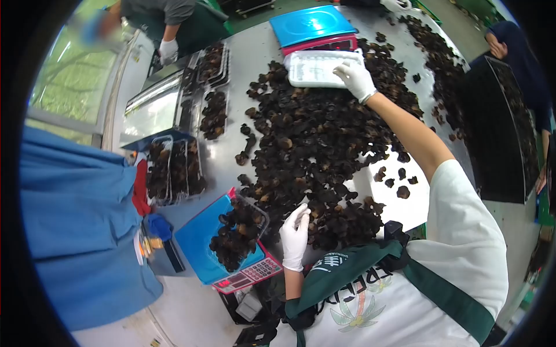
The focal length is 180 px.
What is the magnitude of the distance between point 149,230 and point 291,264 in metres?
0.790

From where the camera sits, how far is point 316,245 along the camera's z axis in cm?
53.3

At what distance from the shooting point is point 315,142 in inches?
20.61

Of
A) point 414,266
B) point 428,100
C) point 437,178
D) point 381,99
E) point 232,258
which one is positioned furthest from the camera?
point 428,100

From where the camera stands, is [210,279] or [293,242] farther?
[210,279]

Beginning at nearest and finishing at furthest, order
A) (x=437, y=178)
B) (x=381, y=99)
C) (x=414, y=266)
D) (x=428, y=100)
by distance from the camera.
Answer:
(x=414, y=266) → (x=437, y=178) → (x=381, y=99) → (x=428, y=100)

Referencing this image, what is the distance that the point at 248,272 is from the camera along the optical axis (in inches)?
20.58

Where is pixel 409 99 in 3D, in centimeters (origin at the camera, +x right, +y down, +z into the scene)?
(41.8, -27.2, 48.3)

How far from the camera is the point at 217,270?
1.629ft

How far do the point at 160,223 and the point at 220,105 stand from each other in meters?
0.614

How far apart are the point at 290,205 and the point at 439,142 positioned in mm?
441

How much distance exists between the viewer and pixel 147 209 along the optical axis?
25.94 inches

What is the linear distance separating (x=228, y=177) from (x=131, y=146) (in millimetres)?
749

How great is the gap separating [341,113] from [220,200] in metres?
0.451

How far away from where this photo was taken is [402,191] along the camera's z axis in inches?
20.20

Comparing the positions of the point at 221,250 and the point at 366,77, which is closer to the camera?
the point at 366,77

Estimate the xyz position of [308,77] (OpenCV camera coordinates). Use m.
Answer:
(0.054, -0.311, 0.497)

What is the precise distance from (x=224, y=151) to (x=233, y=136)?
0.228 ft

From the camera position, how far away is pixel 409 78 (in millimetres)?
519

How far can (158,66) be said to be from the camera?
39.69 inches

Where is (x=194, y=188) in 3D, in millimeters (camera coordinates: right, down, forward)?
(-370, 45, 609)

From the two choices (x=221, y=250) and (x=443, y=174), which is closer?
(x=443, y=174)

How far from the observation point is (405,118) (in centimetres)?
29.5
